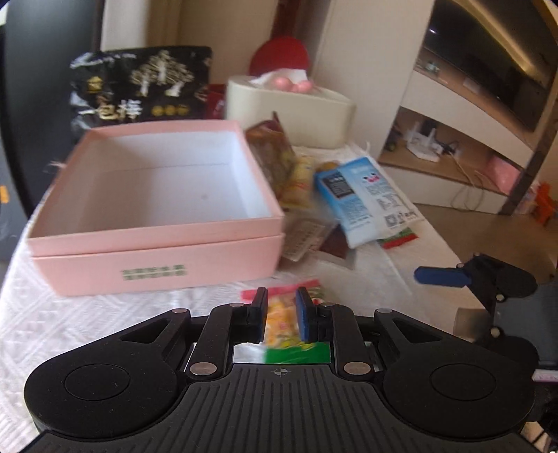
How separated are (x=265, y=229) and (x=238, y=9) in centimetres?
77.0

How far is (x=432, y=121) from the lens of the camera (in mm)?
1446

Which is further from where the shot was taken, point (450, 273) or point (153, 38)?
point (153, 38)

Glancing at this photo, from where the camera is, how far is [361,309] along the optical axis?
0.22 meters

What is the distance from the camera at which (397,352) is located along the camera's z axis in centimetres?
6.7

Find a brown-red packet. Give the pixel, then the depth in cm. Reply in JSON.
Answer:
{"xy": [270, 146], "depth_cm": 30.4}

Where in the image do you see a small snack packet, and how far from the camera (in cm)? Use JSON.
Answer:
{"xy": [281, 324], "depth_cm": 18.1}

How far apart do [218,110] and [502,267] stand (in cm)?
49.1

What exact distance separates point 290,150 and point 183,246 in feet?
0.76

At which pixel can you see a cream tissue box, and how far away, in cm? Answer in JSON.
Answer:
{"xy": [289, 108], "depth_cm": 39.6}

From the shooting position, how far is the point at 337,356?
0.07 metres

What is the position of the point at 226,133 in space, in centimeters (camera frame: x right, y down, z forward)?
(-6.8, -12.4, 31.5)

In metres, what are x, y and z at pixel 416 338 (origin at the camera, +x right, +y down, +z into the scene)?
(0.047, 0.037, 0.076)

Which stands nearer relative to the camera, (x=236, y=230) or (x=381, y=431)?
(x=381, y=431)

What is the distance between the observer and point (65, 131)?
0.996ft

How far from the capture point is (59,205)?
17.1 cm

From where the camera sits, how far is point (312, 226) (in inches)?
10.67

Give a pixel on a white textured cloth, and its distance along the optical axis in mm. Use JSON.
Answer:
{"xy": [70, 331], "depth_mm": 143}

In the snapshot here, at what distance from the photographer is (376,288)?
0.24 m

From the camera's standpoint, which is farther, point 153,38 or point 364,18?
point 364,18

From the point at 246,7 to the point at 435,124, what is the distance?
1471mm
